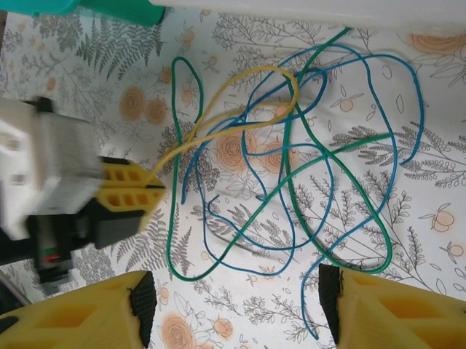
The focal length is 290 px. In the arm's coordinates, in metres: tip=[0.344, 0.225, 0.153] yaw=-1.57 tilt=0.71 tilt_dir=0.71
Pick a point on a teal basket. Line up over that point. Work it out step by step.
Teal basket: at (141, 12)
Going straight down, the gripper lands at: (326, 233)
Error right in the image ≈ -0.158 m
Error up in the image ≈ 0.209 m
Image right, in the arm's axes = (cos(yaw), sin(yaw)) = (cos(-1.57), sin(-1.57)) = (0.001, -1.000)
Image up, in the arm's axes = (-sin(yaw), cos(yaw)) = (1.000, 0.001)
Move = error right × image right + error up × image up = -0.158 × (0.001, -1.000) + 0.209 × (1.000, 0.001) = (0.209, 0.158) m
Goal = tip + move = (0.344, 0.225) + (0.209, 0.158) = (0.553, 0.383) m
Length of the move = √(0.209² + 0.158²) = 0.262 m
Lined up before moving (within 0.02 m)? 0.262 ≥ 0.02, so no
